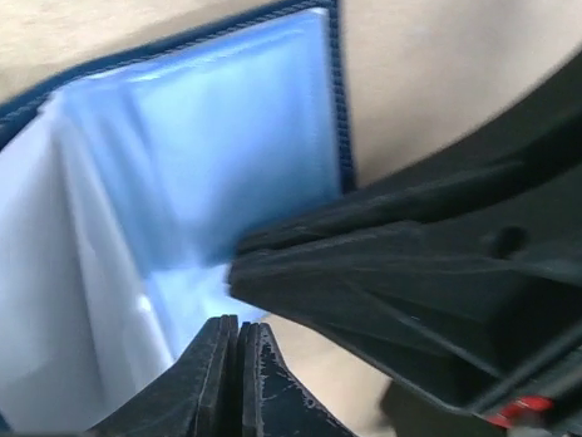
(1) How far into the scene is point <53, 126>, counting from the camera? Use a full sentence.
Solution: As far as I can tell, point <53, 126> is 131 mm from the camera.
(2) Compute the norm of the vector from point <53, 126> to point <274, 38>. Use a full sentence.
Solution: The segment joining point <53, 126> and point <274, 38> has a length of 62 mm.
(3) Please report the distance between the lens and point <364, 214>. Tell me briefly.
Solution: Looking through the camera, point <364, 214> is about 152 mm away.
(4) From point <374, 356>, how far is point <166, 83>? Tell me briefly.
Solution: Straight-line distance, point <374, 356> to point <166, 83>: 97 mm.
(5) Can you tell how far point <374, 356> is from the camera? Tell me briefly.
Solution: Point <374, 356> appears at a camera distance of 161 mm.
